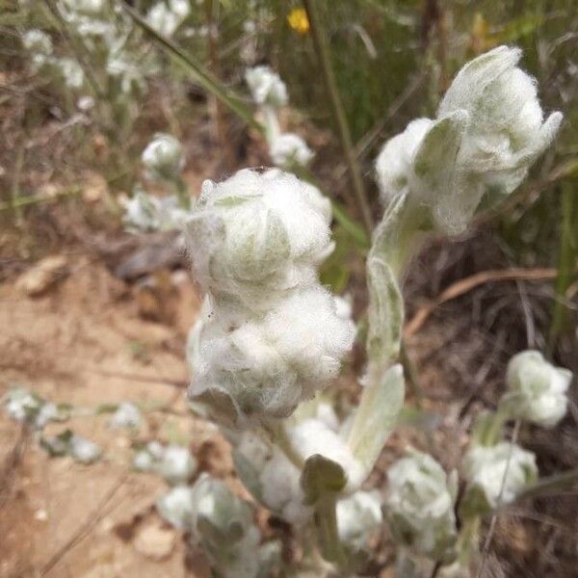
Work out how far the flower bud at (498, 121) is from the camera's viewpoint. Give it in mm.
~104 millimeters
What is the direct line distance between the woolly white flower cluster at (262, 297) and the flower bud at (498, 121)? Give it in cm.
~2.9 centimeters
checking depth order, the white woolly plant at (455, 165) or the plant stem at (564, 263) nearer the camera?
the white woolly plant
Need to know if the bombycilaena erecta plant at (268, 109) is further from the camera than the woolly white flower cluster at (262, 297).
yes
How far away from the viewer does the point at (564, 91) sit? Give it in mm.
~160 millimeters
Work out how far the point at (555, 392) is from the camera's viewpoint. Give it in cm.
~14.6 centimeters
